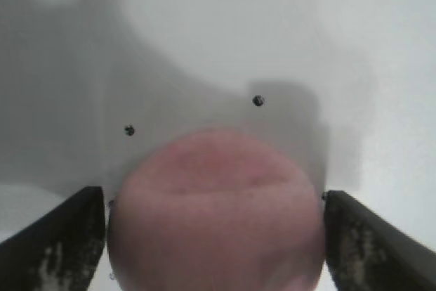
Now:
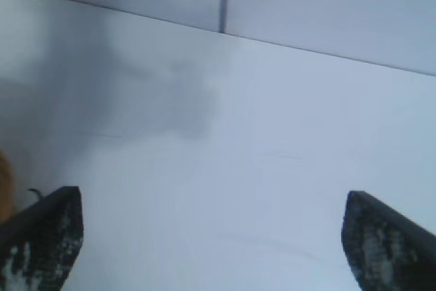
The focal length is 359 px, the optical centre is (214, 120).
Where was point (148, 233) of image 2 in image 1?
out of view
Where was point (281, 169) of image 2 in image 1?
out of view
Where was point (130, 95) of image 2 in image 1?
out of view
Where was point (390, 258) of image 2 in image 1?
on the gripper
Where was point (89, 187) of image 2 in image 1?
out of view
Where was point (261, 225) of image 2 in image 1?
out of view
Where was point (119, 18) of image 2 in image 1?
out of view
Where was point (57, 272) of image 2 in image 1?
on the gripper
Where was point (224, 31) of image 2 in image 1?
out of view
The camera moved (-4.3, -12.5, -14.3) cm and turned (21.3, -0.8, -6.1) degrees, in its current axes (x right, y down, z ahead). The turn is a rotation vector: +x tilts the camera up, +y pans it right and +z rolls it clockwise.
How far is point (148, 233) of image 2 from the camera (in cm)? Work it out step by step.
Same point in image 1: out of view, so can't triangulate
Depth ≈ 29.4 cm
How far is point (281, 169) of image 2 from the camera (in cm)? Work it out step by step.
Same point in image 1: out of view, so can't triangulate
Depth ≈ 30.7 cm
